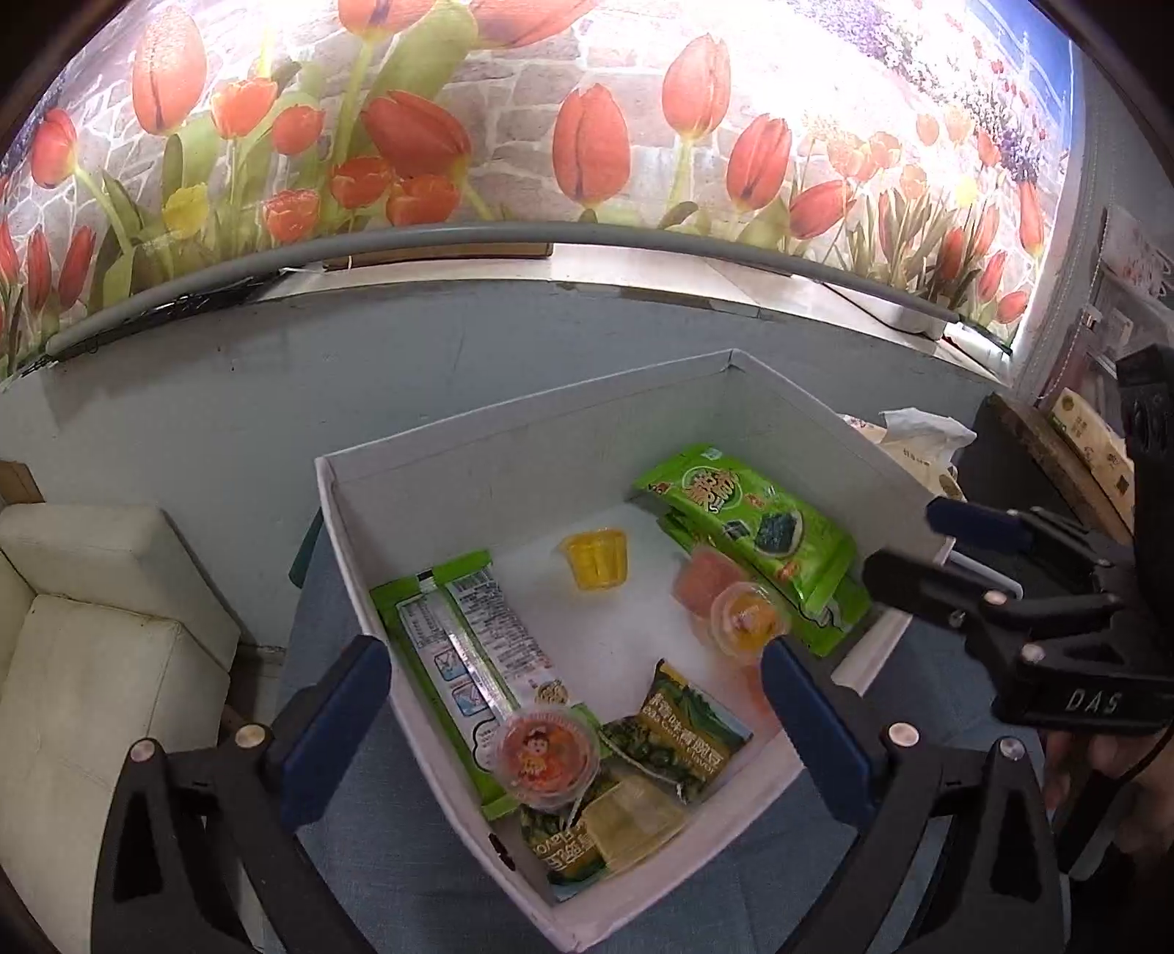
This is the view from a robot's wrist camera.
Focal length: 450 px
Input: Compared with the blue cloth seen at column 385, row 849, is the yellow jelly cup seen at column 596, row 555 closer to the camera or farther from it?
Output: farther
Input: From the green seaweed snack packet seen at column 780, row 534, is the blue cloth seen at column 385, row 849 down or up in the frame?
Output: down
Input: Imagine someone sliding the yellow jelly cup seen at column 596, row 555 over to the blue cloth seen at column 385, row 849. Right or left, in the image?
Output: left
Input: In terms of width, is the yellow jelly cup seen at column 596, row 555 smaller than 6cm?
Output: yes
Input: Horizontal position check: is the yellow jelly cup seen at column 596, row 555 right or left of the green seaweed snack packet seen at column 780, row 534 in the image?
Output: left
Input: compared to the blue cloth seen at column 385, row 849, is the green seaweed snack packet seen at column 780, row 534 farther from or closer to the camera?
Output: farther
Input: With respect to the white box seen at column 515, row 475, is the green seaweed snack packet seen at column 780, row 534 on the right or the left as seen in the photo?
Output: right
